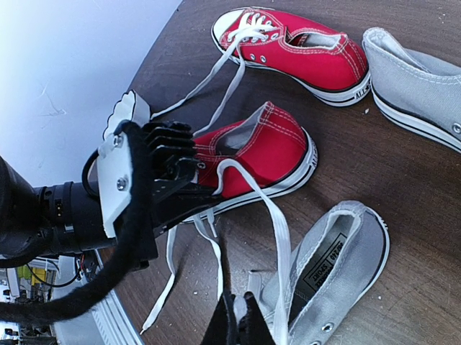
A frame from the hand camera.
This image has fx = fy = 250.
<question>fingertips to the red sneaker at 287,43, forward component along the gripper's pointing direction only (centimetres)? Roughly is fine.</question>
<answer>17 cm</answer>
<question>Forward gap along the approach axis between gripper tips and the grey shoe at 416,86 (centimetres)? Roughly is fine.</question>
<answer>7 cm</answer>
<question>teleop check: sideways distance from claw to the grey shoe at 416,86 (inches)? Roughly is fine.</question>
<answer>5 in to the right</answer>
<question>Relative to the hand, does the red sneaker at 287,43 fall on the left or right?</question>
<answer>right</answer>
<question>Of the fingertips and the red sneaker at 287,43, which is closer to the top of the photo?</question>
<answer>the red sneaker at 287,43</answer>
